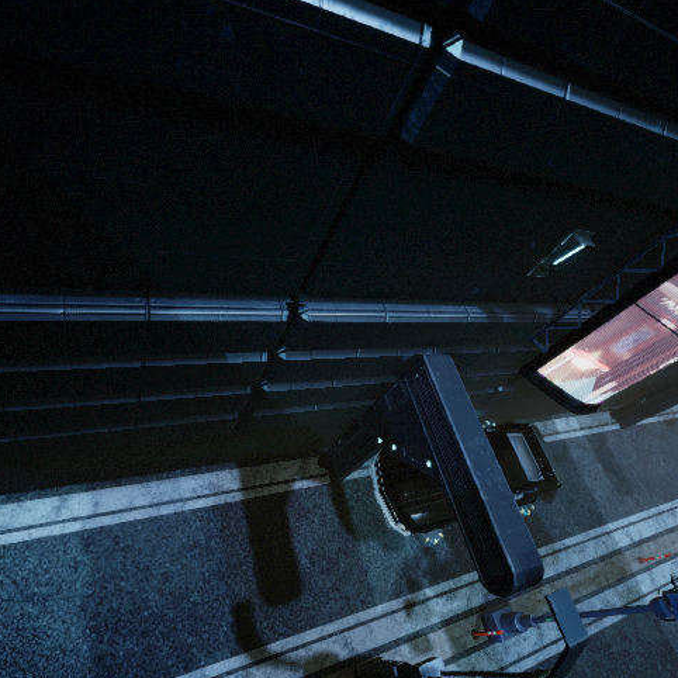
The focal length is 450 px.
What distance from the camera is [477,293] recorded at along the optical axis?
663 centimetres

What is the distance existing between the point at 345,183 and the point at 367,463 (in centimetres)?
872

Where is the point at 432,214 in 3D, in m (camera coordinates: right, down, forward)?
(1.00, -1.33, 4.88)

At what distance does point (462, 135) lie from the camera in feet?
12.5

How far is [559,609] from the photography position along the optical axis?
493 cm

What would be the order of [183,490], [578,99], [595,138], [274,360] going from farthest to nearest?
[183,490] > [274,360] > [595,138] > [578,99]

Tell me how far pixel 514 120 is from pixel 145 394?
5.39 m

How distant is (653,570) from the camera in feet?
43.8

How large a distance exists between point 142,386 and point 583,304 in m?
7.35

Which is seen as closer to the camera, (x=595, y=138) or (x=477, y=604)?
(x=595, y=138)

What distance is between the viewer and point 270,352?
21.6ft

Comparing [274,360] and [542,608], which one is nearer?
[274,360]

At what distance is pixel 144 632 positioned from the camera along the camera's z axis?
784 centimetres

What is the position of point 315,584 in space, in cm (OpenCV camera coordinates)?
(-49, 524, 939)

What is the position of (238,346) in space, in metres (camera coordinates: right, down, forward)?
(-1.26, 0.11, 5.65)

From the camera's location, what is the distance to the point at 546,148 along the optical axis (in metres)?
4.22

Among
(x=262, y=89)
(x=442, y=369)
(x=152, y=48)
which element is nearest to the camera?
(x=152, y=48)

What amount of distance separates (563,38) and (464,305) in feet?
13.0

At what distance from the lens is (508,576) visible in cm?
591

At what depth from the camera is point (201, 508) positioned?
937 centimetres

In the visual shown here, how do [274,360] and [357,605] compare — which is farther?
[357,605]

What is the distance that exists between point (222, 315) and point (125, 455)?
4.63 m

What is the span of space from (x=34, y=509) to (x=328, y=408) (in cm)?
574
